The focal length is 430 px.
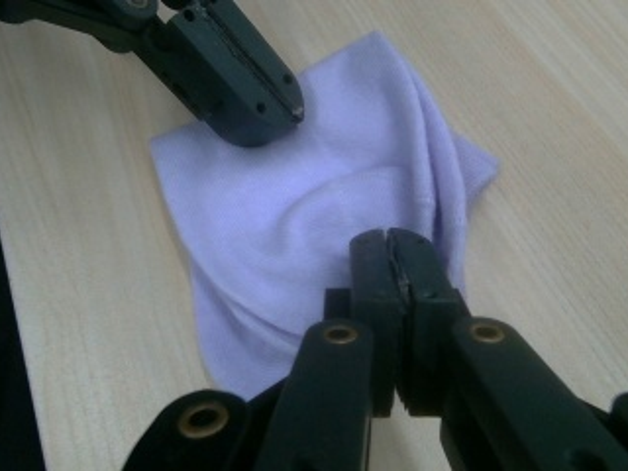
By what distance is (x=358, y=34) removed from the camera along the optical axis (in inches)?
6.28

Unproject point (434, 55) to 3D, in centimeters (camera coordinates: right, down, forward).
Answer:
(4.4, -6.6, 15.3)

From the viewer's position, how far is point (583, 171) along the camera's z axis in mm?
131

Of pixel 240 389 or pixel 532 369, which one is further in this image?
pixel 240 389

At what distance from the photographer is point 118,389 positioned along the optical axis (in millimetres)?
118

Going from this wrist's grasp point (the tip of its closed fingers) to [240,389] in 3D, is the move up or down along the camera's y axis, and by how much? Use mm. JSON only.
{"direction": "down", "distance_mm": 29}

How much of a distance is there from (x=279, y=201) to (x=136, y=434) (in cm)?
7.1

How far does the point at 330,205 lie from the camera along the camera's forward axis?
0.347 feet

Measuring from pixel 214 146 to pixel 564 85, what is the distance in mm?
122

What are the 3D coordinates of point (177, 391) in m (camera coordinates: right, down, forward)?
(-0.036, 0.042, 0.117)

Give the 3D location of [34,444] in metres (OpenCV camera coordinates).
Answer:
(-0.122, 0.092, 0.196)

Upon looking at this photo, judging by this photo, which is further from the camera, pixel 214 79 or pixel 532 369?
pixel 214 79

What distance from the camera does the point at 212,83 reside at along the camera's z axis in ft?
0.36

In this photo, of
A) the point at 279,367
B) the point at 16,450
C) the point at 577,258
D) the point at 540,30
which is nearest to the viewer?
the point at 279,367

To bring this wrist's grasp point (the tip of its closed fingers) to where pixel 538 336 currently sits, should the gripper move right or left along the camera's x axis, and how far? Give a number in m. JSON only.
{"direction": "right", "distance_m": 0.045}

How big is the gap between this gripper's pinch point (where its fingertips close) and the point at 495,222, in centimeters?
4.3

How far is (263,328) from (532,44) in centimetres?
14.1

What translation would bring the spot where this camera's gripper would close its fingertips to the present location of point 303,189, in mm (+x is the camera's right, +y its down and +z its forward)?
(-20, -18, 0)

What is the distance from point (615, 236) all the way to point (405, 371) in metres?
0.10

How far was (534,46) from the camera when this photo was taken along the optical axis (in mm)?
152

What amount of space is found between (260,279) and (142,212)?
57 millimetres

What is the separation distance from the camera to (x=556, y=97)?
0.14m

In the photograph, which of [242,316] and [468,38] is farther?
[468,38]

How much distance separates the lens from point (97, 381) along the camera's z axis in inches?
4.70

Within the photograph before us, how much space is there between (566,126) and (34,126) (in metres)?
0.18

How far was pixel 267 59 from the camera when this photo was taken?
117 mm

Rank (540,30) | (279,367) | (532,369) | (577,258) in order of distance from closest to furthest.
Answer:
(532,369)
(279,367)
(577,258)
(540,30)
